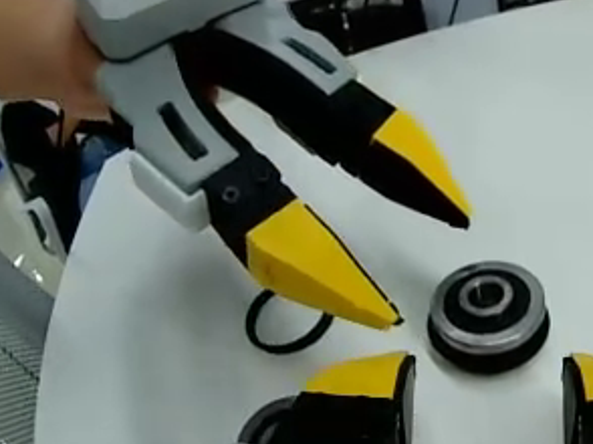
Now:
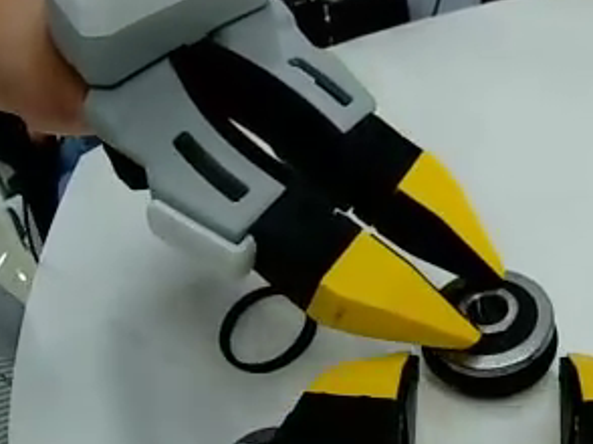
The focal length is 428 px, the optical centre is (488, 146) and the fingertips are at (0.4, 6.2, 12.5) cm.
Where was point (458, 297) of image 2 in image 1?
[461, 284]
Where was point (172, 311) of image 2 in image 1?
[191, 302]
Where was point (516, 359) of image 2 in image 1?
[509, 338]
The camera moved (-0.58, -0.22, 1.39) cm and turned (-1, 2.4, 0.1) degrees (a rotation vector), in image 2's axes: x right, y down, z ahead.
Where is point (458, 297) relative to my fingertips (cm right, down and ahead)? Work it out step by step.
Same point in image 1: (461, 284)
Lens distortion: small
With the camera's turn undone = (461, 284) rotated by (1, -2.4, -0.1) degrees = (443, 276)
Shift in y = 276 - 297 = -21 px
Pixels from centre = 276 - 146 = 130 px
Depth = (focal length × move down - pixels from centre × move ahead) / shift = (428 × (-0.22) - 130 × 1.39) / (-21) = (-94.16 - 180.7) / (-21) = -274.86 / (-21) = 13.1 cm
Right of the camera ≈ -0.9 cm
Down from the camera ≈ 4.9 cm
Offset = (right, down, depth) - fingertips = (-0.9, 4.9, 13.1) - (0.4, 6.2, 12.5) = (-1.3, -1.3, 0.6) cm
If I closed now, would that point be between the fingertips? maybe
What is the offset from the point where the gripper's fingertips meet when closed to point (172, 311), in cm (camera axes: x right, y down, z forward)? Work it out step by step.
Same point in image 1: (191, 302)
Lens distortion: too large to triangulate
Estimated depth ≈ 14.8 cm
Right of the camera ≈ -14.7 cm
Down from the camera ≈ 7.7 cm
Offset = (right, down, depth) - fingertips = (-14.7, 7.7, 14.8) - (0.4, 6.2, 12.5) = (-15.1, 1.5, 2.3) cm
If I closed now, would that point be between the fingertips? no
